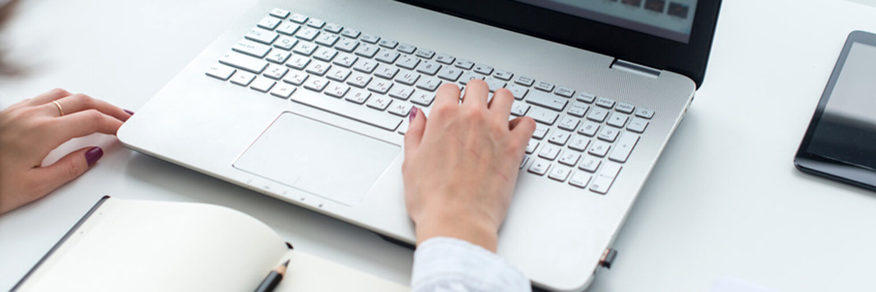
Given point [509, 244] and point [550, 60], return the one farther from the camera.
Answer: Point [550, 60]
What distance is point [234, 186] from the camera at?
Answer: 87.2 centimeters
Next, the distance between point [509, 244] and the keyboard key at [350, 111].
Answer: 18.5 centimeters
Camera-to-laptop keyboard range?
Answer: 92.0 centimeters
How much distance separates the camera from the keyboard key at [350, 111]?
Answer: 89.4 centimeters
